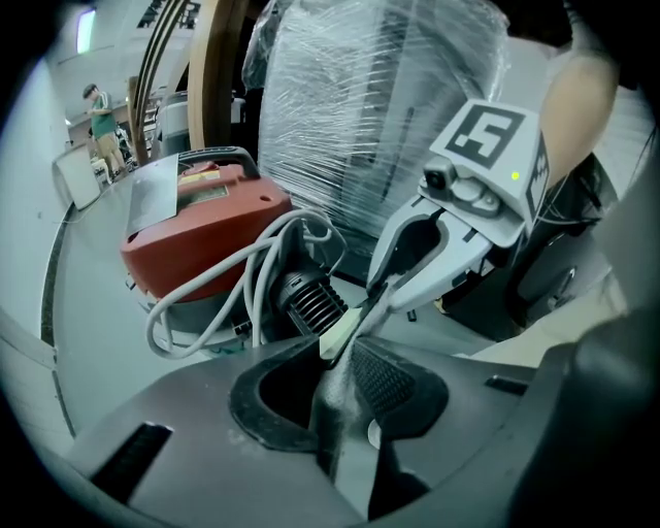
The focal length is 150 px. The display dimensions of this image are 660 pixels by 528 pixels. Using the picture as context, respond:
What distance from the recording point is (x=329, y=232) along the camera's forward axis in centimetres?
20.4

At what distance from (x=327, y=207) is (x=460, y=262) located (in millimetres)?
398

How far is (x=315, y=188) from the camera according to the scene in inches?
16.29

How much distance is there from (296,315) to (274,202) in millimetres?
103

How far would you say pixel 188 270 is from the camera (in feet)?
0.308

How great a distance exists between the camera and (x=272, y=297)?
0.444ft

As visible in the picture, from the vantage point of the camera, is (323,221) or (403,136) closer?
(323,221)

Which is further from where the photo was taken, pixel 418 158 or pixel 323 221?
pixel 418 158

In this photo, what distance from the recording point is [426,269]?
10.9 cm

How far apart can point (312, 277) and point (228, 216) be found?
0.085 meters

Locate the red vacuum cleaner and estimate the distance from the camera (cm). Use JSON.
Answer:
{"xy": [197, 222], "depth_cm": 9.1}

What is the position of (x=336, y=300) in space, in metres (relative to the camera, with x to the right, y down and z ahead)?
(0.004, 0.033, 0.131)

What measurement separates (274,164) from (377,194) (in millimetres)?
315

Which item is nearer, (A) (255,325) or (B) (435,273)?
(B) (435,273)

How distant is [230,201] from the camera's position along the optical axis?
0.120m

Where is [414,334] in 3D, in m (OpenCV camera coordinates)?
(0.302, 0.269, 0.508)

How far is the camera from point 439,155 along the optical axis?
0.335 feet

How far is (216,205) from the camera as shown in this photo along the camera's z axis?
0.111 metres
